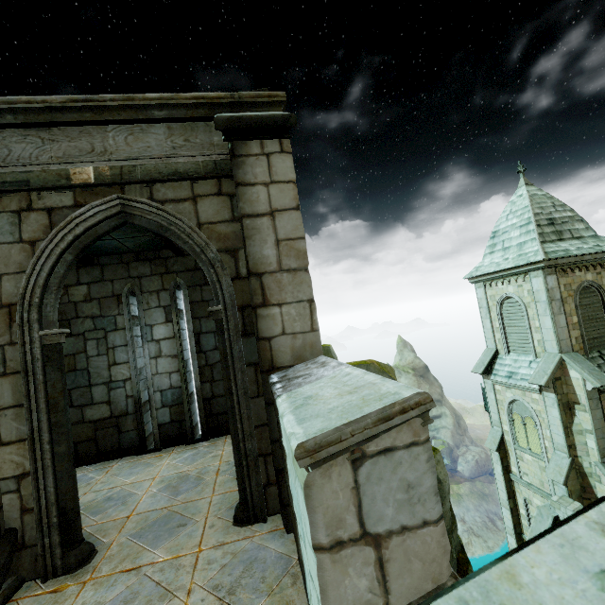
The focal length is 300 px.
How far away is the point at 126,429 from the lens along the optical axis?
6.31 meters

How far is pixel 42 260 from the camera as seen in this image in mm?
3330

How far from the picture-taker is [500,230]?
1912 cm

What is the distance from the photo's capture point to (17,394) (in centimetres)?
323

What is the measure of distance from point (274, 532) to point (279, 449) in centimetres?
89

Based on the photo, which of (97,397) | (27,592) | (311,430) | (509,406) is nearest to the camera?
(311,430)

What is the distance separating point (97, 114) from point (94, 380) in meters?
5.04

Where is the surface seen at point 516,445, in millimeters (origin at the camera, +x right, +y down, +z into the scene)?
(12785, 8551, 18062)

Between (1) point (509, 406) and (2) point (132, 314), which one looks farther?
(1) point (509, 406)

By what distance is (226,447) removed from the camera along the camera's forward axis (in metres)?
5.92

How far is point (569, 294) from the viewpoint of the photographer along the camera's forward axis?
15797mm

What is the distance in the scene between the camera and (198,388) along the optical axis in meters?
6.60

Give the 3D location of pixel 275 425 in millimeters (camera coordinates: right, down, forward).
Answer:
(-293, 1340, 3285)

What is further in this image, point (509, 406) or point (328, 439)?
point (509, 406)

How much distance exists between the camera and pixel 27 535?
3133 mm

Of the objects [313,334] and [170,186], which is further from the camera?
[170,186]

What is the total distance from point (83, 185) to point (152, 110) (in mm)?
1281

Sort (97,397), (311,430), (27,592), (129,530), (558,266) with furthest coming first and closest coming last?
(558,266), (97,397), (129,530), (27,592), (311,430)

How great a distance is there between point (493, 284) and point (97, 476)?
21135 mm

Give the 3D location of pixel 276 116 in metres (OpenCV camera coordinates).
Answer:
(-0.29, -2.08, 3.39)

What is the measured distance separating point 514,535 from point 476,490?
1933 inches

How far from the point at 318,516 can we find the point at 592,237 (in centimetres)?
2272

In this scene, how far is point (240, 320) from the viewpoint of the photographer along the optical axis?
3684mm
